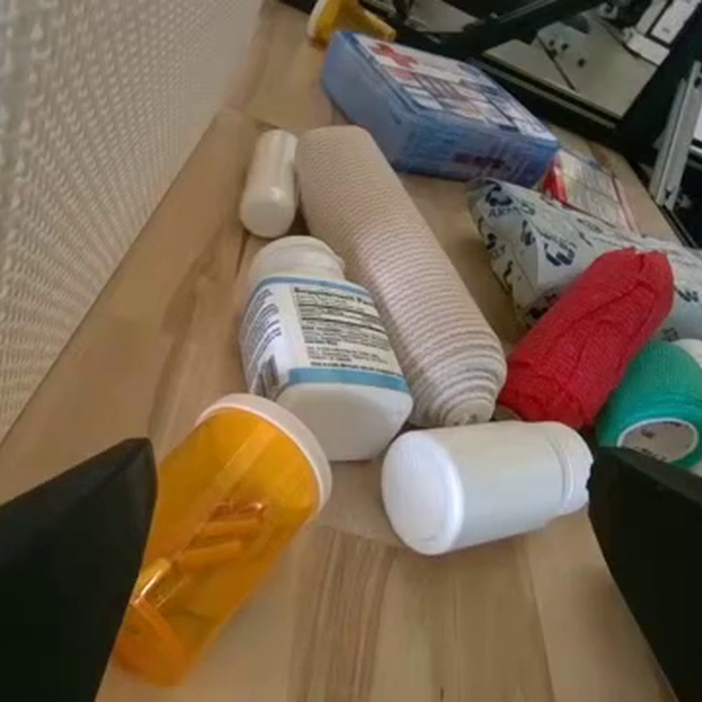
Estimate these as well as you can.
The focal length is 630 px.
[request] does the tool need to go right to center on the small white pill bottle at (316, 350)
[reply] No
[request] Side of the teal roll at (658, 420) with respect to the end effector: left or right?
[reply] right
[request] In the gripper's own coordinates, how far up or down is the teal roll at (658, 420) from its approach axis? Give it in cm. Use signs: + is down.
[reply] 6.4
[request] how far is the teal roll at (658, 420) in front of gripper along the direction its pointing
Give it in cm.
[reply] 15.1
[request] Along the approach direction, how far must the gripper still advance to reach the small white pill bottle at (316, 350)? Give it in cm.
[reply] 10.6
